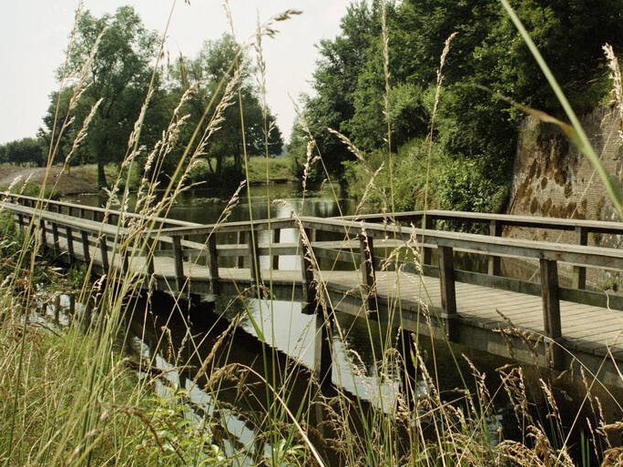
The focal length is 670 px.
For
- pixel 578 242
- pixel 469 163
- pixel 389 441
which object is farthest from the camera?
pixel 469 163

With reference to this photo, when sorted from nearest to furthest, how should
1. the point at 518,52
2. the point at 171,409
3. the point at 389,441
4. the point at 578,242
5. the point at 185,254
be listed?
the point at 389,441
the point at 171,409
the point at 578,242
the point at 185,254
the point at 518,52

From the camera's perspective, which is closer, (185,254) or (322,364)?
(322,364)

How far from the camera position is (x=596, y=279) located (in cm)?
980

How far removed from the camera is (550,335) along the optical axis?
177 inches

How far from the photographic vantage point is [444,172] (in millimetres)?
16458

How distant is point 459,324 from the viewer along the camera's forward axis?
5.29 m

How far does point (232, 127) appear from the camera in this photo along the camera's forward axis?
42840mm

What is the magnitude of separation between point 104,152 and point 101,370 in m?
36.5

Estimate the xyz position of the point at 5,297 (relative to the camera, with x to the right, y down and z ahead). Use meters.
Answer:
(-0.83, 0.18, 1.98)

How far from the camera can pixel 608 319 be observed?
16.2 ft

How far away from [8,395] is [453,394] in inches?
206

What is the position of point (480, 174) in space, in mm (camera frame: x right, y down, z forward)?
(3787, -1329, 14782)

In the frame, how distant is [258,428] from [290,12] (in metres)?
1.16

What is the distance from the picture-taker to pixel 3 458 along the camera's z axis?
1710 millimetres

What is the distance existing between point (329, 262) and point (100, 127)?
28773 millimetres

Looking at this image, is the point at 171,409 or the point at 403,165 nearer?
the point at 171,409

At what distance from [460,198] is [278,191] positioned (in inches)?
874

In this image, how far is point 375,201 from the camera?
67.8 feet

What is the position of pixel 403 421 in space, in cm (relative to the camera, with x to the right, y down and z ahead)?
(29, 58, 207)

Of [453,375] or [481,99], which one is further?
[481,99]

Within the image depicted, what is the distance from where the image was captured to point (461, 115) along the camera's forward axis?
584 inches

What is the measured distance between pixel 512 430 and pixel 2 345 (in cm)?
461
